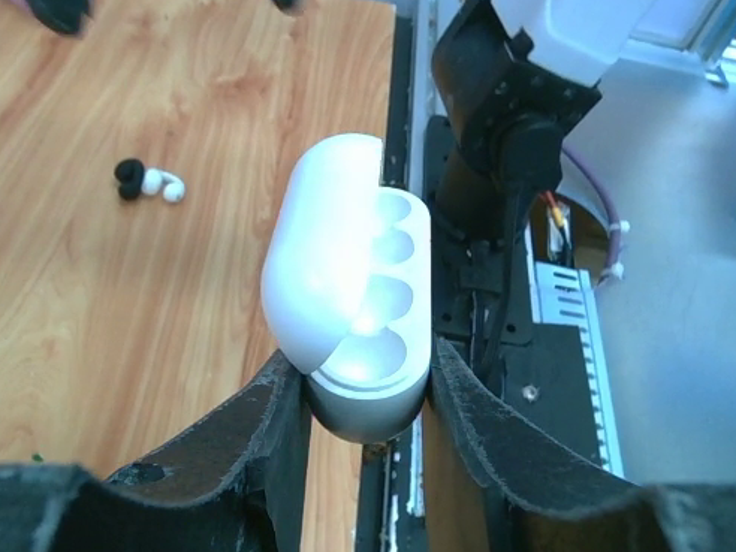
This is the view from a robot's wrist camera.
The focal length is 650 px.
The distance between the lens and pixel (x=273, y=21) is 551 mm.
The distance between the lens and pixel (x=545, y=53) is 305 mm.
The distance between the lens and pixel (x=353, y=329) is 117 mm.
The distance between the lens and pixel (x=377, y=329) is 117 mm.
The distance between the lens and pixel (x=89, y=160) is 420 mm.
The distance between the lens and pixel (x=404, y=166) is 486 mm.
